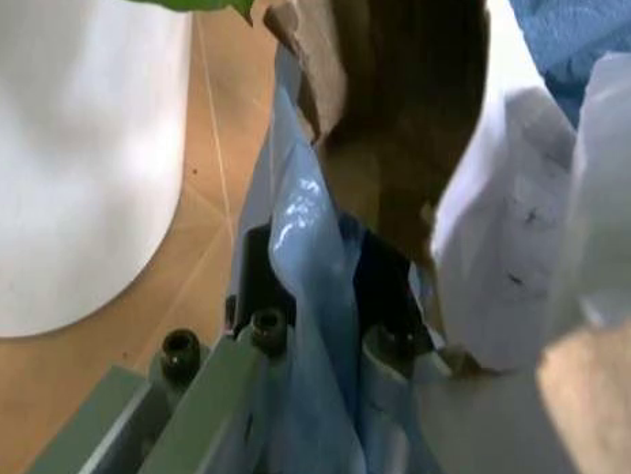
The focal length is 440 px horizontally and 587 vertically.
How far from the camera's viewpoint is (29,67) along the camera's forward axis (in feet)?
0.72

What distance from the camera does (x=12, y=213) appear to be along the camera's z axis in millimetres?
287

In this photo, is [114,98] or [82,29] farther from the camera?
[114,98]

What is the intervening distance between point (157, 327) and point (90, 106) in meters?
0.24

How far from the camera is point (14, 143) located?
0.812 ft

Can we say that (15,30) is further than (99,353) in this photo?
No

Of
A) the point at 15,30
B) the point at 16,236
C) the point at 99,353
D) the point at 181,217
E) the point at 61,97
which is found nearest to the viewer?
the point at 15,30

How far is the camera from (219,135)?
0.58 metres

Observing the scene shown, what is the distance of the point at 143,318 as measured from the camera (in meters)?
0.47

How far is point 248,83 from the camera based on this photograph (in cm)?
62.2

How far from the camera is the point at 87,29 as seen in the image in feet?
0.76

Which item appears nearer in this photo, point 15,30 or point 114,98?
point 15,30

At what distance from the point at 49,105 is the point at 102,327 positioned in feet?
0.83

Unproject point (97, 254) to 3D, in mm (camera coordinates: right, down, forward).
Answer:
(-200, 12, 381)

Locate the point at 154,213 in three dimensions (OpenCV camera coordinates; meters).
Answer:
(-0.166, -0.018, 0.432)

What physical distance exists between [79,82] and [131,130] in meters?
0.07

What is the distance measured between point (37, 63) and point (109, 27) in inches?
1.69

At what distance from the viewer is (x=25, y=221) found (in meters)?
0.30

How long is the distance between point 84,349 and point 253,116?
0.31 meters

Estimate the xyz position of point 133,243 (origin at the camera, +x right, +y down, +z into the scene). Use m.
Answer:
(-0.182, 0.005, 0.421)

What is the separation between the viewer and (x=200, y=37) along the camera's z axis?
628 millimetres

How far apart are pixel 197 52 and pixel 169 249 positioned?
242 mm

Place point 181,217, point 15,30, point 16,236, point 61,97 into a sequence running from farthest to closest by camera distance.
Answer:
1. point 181,217
2. point 16,236
3. point 61,97
4. point 15,30
